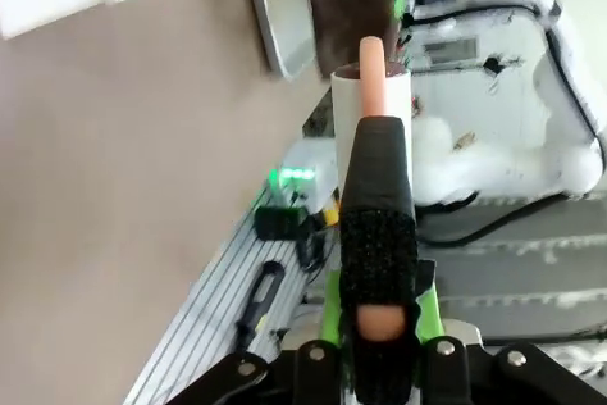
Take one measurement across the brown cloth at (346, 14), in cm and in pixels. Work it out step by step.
True size ≈ 10.0 cm
Opposite edges: (313, 19), (392, 9)
Apparent size = √((392 − 313)² + (19 − 9)²) = 80 px
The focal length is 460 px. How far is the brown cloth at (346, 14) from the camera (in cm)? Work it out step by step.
Depth = focal length × true size / apparent size = 460 × 10.0 / 80 = 57.5 cm
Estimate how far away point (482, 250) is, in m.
3.772
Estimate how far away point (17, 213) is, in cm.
28.7
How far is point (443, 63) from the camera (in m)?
2.644
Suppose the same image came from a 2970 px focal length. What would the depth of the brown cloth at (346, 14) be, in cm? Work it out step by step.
Depth = focal length × true size / apparent size = 2970 × 10.0 / 80 = 371.2 cm
